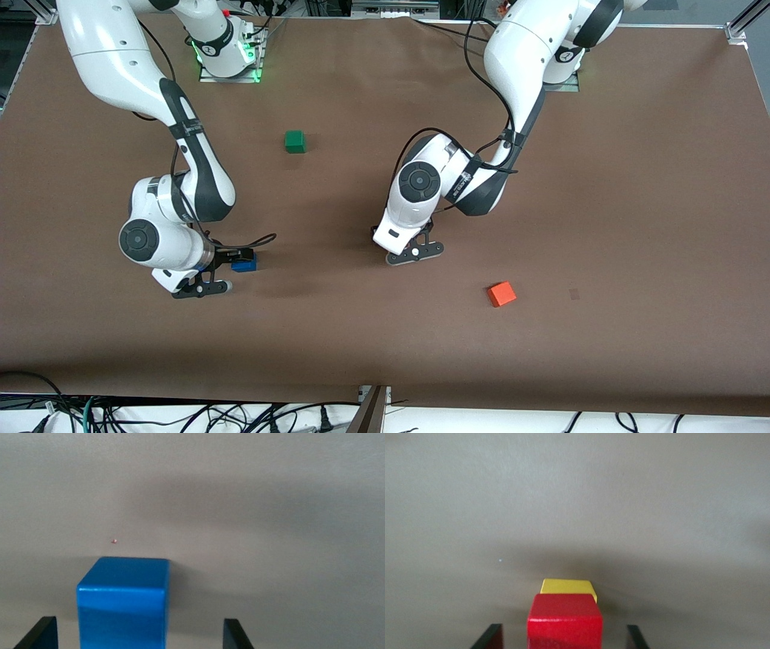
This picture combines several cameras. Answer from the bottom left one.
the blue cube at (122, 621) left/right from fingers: Left 1 centimetre.
